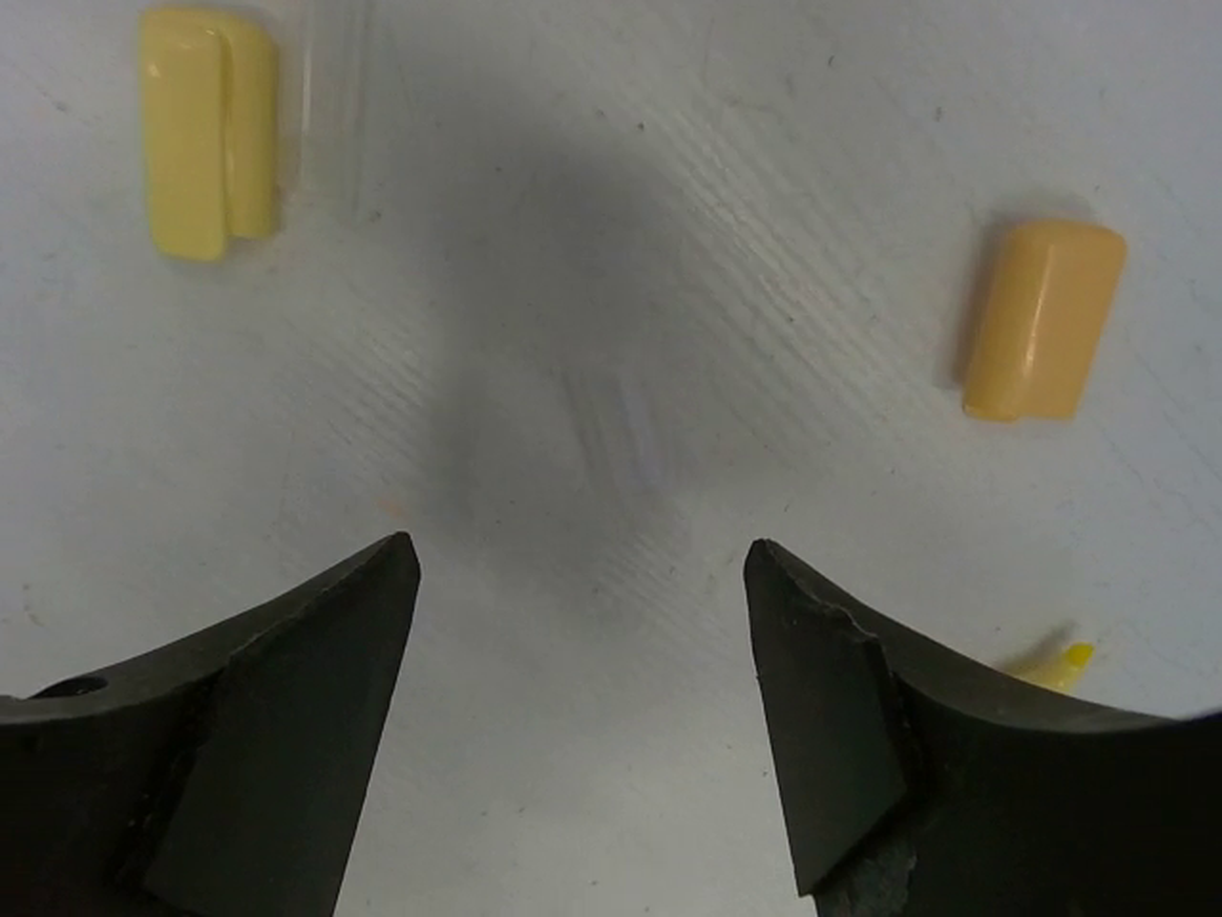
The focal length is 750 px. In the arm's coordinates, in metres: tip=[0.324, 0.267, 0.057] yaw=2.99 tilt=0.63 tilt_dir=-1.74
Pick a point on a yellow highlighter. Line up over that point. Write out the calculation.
Yellow highlighter: at (210, 65)
Going straight down, the gripper lands at: (583, 504)
Error right in the picture ~ -0.067 m
Error up in the picture ~ 0.090 m
Picture right, in the arm's axes = (cos(yaw), sin(yaw)) = (cos(2.99), sin(2.99)) = (-0.989, 0.151)
Picture up, in the arm's axes = (-sin(yaw), cos(yaw)) = (-0.151, -0.989)
Move = error right * picture right + error up * picture up = -0.067 * (-0.989, 0.151) + 0.090 * (-0.151, -0.989) = (0.053, -0.099) m
Goal = tip + move = (0.324, 0.267) + (0.053, -0.099) = (0.377, 0.168) m
Length of the move = sqrt(0.053**2 + (-0.099)**2) = 0.112 m
Already lined up (within 0.02 m)? 0.112 >= 0.02, so no
